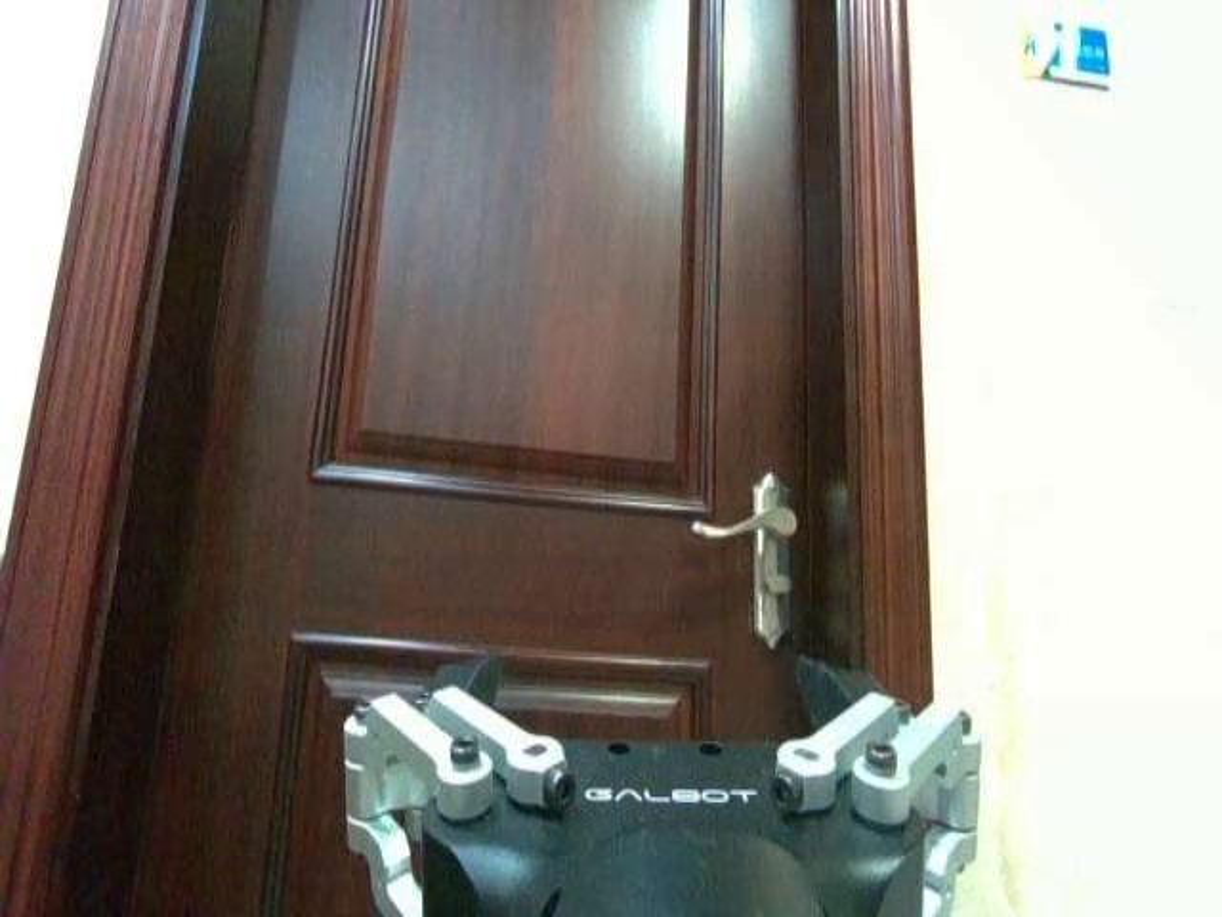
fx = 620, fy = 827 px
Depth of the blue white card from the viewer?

The blue white card sits about 75.8 cm away.

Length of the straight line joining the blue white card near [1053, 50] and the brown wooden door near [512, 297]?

Looks like 70.2 cm.

